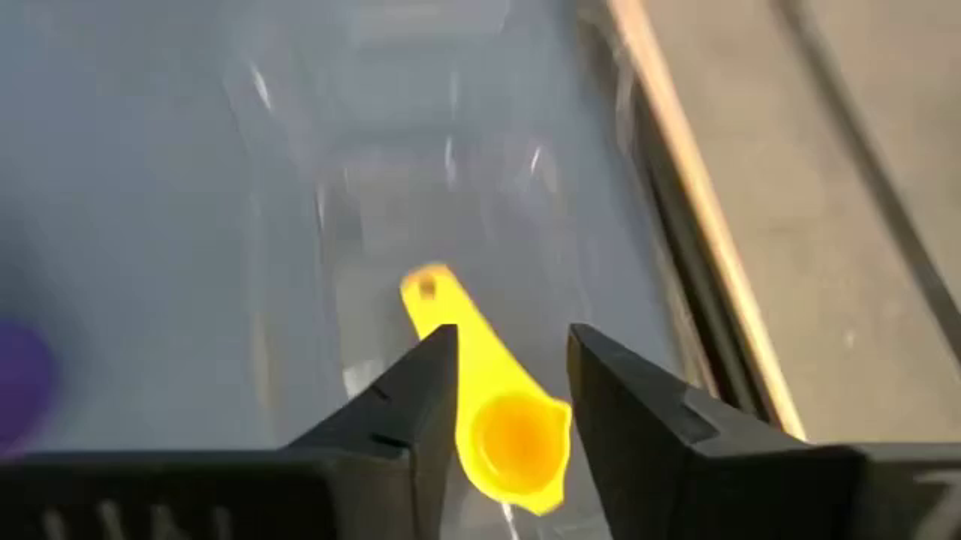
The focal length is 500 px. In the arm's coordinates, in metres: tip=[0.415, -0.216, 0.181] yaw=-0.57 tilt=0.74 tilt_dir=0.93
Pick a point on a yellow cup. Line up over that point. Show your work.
Yellow cup: at (503, 413)
Going straight down, the gripper lands at: (480, 415)
Offset right in the picture ≈ 0.012 m
Offset up in the picture ≈ 0.002 m
Picture right, in the arm's axes = (cos(yaw), sin(yaw)) = (cos(-0.57), sin(-0.57)) = (0.842, -0.540)
Picture up, in the arm's axes = (-sin(yaw), cos(yaw)) = (0.540, 0.842)
Move = offset right · picture right + offset up · picture up = 0.012 · (0.842, -0.540) + 0.002 · (0.540, 0.842) = (0.011, -0.005) m
New position = tip + move = (0.415, -0.216) + (0.011, -0.005) = (0.426, -0.221) m
Distance to move = √(0.011² + (-0.005)²) = 0.012 m
Lined up already (within 0.02 m)? 0.012 < 0.02, so yes
